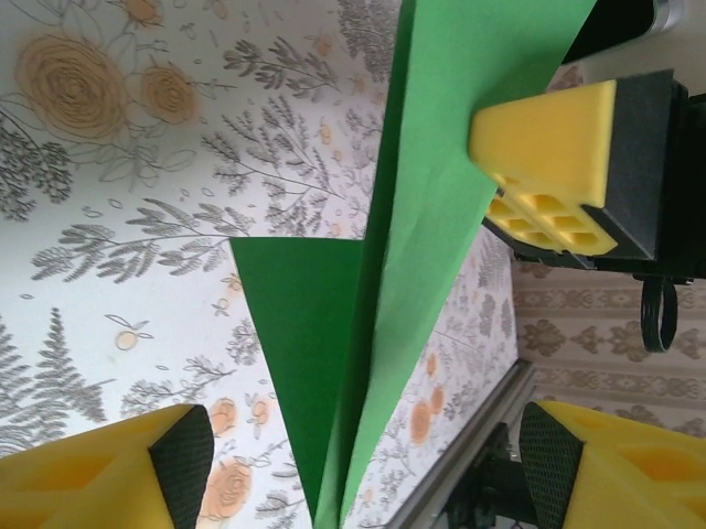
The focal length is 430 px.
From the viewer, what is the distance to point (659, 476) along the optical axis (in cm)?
7.0

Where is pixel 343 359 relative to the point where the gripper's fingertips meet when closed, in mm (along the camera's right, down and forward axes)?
(-5, -8, 24)

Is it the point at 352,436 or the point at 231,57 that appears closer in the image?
the point at 352,436

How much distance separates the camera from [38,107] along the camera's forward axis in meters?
0.159

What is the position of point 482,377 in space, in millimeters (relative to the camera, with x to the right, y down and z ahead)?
(161, 144, 549)

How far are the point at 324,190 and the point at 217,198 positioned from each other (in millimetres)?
93

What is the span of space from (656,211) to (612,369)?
0.676 meters

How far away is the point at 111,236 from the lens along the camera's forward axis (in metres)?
0.179

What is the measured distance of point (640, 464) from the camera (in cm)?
7.0

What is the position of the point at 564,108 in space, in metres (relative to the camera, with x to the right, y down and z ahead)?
(0.057, -0.043, 0.116)

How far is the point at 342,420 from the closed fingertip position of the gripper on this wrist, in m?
0.012

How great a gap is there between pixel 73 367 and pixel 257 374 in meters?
0.096

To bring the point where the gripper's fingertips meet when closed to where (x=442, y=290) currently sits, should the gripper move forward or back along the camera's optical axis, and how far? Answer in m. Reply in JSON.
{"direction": "forward", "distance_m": 0.023}

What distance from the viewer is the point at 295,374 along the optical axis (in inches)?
4.75

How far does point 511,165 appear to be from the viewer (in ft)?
0.392

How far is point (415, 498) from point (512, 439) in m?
0.289

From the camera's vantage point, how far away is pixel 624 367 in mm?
684

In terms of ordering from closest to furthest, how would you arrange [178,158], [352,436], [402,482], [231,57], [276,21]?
1. [352,436]
2. [178,158]
3. [231,57]
4. [276,21]
5. [402,482]

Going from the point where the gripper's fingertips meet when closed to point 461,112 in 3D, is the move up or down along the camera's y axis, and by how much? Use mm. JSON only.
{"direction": "up", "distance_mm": 77}

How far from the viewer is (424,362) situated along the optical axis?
415 millimetres

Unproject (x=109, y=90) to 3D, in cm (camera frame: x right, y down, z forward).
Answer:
(-10.5, -7.4, 18.1)

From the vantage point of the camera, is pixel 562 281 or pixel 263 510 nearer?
pixel 263 510

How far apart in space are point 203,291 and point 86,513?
6.55 inches

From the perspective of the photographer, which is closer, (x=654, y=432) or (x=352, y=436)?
(x=654, y=432)

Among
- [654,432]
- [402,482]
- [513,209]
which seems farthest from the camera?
[402,482]

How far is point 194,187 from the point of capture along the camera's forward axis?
0.213 meters

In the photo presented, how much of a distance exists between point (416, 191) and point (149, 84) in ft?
0.504
